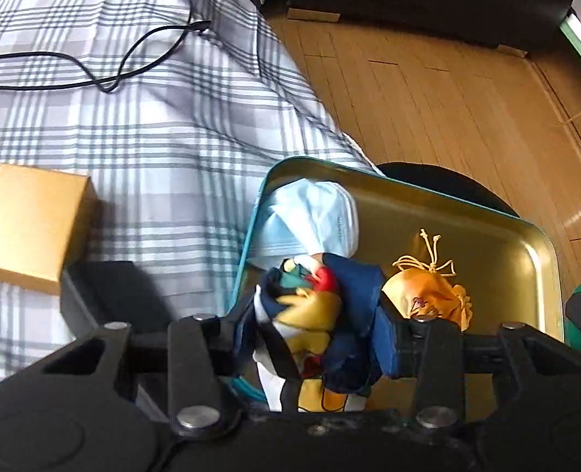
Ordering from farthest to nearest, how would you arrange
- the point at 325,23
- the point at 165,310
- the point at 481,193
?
1. the point at 325,23
2. the point at 481,193
3. the point at 165,310

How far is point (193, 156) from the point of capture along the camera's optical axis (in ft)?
1.154

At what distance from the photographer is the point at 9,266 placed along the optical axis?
9.26 inches

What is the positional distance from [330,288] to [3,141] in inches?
13.86

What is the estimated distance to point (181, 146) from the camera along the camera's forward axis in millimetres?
349

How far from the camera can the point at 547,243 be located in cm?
36.6

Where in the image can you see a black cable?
(57, 54)

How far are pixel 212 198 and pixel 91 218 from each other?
0.341 feet

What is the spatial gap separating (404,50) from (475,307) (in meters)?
0.998

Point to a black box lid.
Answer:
(114, 294)

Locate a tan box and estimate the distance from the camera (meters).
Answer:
[28,229], 0.248 meters

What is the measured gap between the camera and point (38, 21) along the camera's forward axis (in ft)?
1.221

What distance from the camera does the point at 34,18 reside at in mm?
373

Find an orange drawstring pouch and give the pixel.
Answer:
(425,289)

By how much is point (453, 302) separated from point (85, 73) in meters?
0.405

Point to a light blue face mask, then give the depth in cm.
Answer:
(310,218), 31.9 cm

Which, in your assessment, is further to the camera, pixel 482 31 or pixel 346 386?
pixel 482 31

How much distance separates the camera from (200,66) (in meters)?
0.404

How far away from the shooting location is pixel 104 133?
334 millimetres

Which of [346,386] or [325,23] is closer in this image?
[346,386]

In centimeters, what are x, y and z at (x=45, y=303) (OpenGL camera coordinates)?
(-18.3, -5.3, -26.2)

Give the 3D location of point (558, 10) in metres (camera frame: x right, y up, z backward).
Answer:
(0.910, 0.758, -1.016)

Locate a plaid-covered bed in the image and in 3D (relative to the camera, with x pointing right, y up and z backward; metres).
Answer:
(91,103), at (-0.192, 0.122, -0.344)
